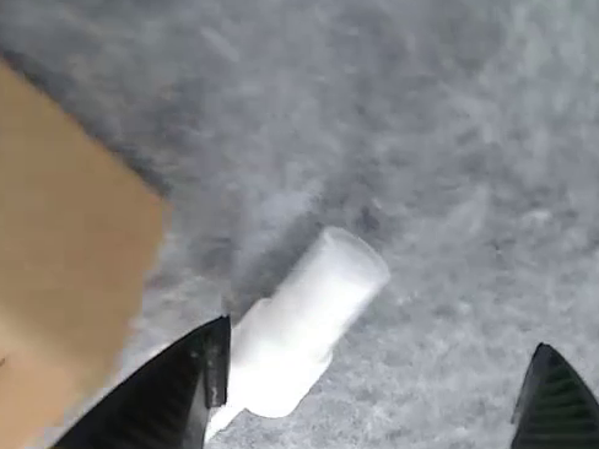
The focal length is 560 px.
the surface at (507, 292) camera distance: 14.5 cm.
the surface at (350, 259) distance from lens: 13.6 cm.
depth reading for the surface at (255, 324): 14.7 cm.
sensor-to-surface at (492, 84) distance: 11.7 cm.
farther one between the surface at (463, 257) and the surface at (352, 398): The surface at (352, 398).
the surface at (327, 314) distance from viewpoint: 14.1 cm.
